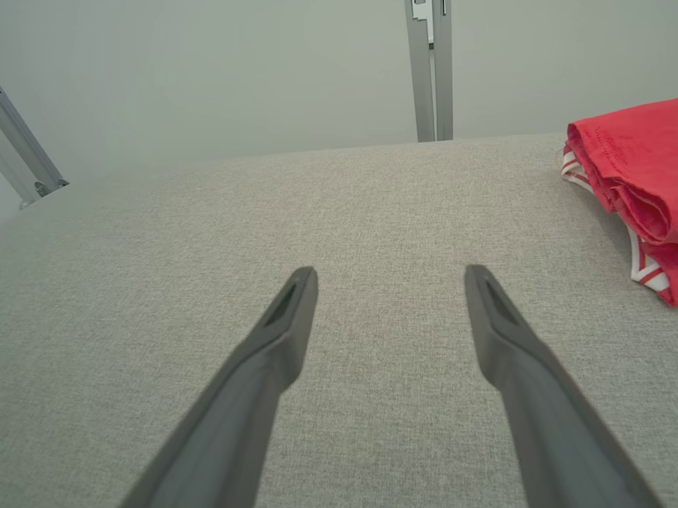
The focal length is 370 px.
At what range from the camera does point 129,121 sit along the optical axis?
908 millimetres

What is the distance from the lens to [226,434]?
0.067 m

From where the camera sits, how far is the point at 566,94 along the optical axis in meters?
0.635

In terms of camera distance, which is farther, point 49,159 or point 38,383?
point 49,159

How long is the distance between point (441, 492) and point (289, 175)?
0.359 m

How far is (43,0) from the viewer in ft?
2.527

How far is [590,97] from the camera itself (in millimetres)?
628

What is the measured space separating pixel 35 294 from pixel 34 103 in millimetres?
832

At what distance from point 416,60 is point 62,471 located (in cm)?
72.6

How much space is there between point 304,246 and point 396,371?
14.4 cm

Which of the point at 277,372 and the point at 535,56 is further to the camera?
the point at 535,56

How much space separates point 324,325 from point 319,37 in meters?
0.628

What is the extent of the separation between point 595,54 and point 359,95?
1.406ft

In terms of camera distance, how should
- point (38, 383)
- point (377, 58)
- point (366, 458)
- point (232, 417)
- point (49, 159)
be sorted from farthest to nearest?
1. point (49, 159)
2. point (377, 58)
3. point (38, 383)
4. point (366, 458)
5. point (232, 417)

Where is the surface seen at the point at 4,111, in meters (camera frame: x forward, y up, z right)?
(0.932, 0.344, -0.804)

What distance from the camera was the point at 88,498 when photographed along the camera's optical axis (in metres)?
0.220

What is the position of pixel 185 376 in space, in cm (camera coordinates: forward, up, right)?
(25.3, -8.0, -9.9)

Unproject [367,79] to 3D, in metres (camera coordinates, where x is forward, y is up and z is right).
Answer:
(0.715, 0.341, 0.057)

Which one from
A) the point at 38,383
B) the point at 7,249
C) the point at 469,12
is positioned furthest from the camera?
the point at 469,12

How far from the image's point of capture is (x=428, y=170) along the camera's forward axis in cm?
38.7

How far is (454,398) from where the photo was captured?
0.200 metres

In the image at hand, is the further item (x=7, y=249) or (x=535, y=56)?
(x=535, y=56)

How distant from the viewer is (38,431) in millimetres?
255
